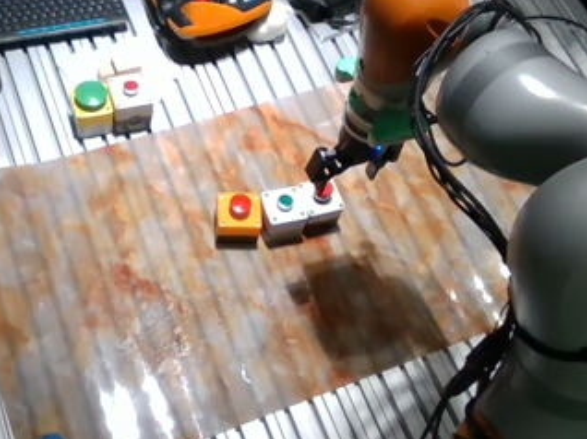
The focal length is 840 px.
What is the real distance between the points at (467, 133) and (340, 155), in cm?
38.8
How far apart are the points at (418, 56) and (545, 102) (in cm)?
21.8
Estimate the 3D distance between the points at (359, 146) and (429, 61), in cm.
21.8
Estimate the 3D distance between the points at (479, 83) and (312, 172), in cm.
44.1
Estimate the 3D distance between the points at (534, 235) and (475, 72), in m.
0.217
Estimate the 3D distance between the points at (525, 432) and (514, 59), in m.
0.389
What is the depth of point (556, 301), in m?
0.737
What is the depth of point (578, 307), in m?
0.735
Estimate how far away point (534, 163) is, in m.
0.838
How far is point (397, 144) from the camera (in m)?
1.266
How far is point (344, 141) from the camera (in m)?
1.222
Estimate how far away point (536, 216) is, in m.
0.731
